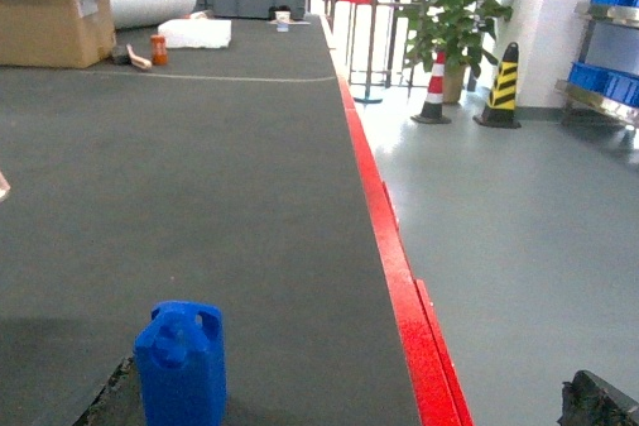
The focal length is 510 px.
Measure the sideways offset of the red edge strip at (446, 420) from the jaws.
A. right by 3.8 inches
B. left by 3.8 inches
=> A
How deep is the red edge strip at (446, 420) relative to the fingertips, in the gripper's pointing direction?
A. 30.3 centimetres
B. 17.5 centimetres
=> B
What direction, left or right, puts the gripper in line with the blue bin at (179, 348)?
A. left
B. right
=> A
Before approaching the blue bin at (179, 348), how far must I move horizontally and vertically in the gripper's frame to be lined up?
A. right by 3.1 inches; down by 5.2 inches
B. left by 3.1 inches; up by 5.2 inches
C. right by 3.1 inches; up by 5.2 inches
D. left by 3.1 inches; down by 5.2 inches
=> D
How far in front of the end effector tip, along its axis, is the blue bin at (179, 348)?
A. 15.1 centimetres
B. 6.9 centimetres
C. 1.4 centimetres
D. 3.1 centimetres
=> A
